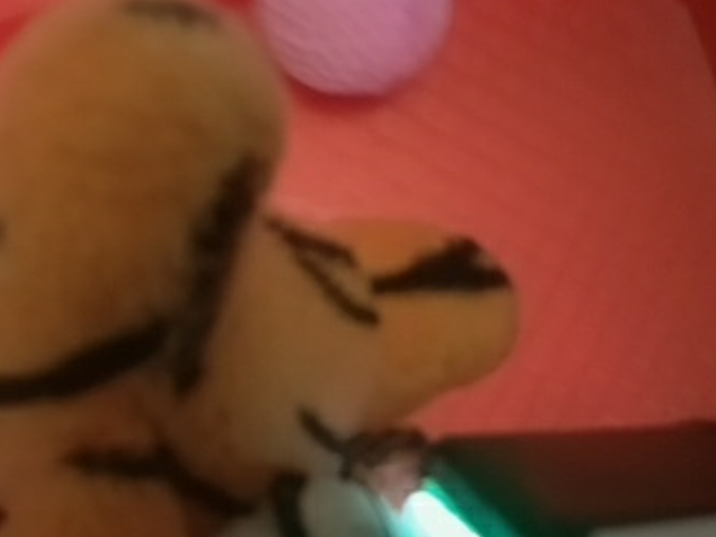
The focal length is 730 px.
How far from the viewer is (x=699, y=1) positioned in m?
0.20

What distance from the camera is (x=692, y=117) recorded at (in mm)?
200

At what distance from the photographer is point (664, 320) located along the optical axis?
0.646 feet

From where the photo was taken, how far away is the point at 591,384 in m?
0.19

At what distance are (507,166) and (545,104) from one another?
0.062 feet

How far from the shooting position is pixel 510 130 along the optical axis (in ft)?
0.62

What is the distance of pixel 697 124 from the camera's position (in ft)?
0.66

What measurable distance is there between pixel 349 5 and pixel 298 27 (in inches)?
0.44

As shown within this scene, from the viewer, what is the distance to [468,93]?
18.7 centimetres

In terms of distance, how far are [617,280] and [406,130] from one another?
66 millimetres

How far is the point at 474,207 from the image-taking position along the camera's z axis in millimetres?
187

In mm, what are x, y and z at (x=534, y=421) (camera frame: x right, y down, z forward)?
(44, 38, 188)

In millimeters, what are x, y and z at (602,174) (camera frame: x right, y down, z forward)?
(62, -24, 194)

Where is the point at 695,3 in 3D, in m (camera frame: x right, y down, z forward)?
(0.087, -0.069, 0.197)

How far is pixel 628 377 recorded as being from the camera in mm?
194
